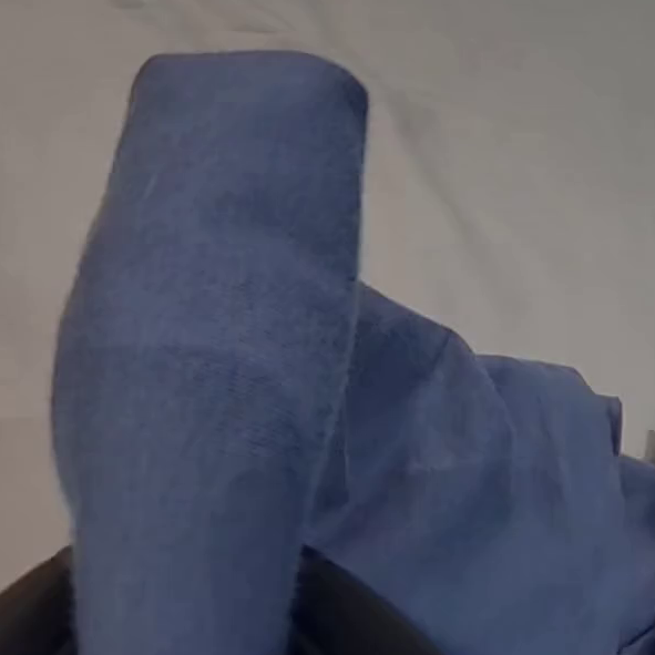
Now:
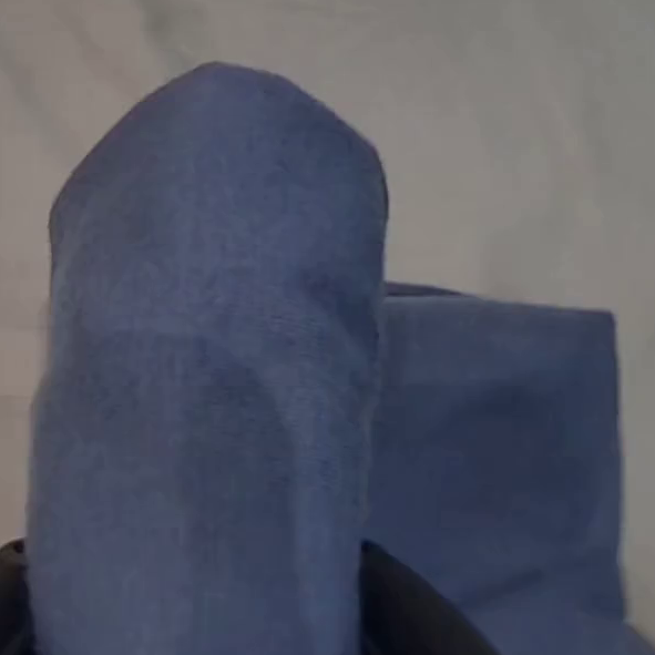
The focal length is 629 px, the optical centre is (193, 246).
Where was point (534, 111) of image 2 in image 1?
out of view
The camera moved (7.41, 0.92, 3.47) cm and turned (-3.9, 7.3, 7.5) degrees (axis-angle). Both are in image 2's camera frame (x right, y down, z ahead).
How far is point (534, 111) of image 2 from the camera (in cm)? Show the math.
Match in image 1: out of view, so can't triangulate
Depth by eye ≈ 29.8 cm
